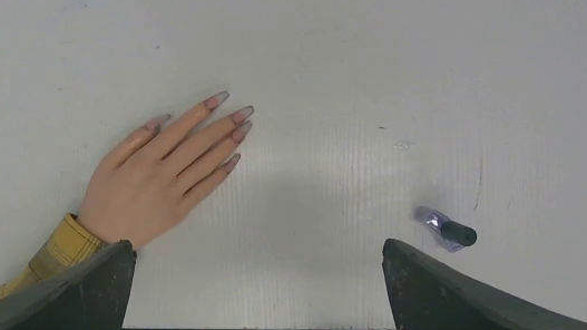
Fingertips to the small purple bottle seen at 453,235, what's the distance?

25.5 cm.

